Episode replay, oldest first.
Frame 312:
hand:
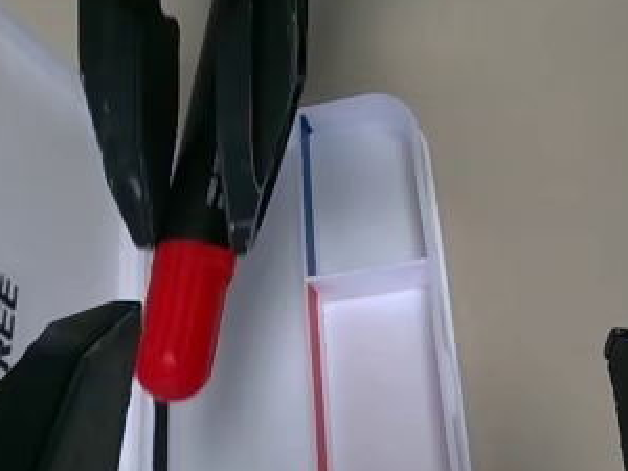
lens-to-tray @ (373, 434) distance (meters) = 0.22
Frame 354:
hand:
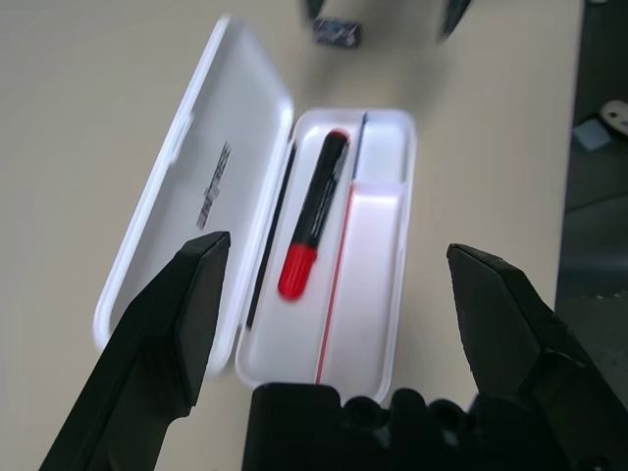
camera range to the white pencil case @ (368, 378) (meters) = 0.21
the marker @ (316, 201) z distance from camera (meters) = 0.25
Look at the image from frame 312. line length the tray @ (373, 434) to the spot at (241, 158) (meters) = 0.09
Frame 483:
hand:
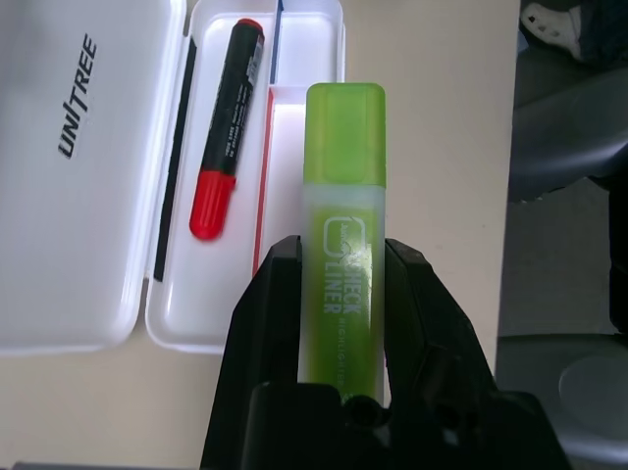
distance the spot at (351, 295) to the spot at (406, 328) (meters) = 0.02
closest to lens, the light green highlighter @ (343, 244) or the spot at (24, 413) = light green highlighter @ (343, 244)
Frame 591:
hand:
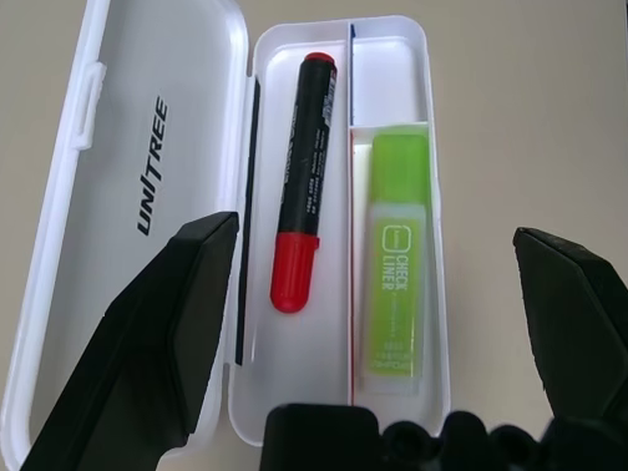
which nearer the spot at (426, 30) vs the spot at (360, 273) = spot at (360, 273)
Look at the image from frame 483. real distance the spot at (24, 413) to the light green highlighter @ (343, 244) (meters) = 0.18
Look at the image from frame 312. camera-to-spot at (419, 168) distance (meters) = 0.25
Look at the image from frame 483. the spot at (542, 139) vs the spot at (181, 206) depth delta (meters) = 0.17
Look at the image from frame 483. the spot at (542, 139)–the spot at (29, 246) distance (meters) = 0.40
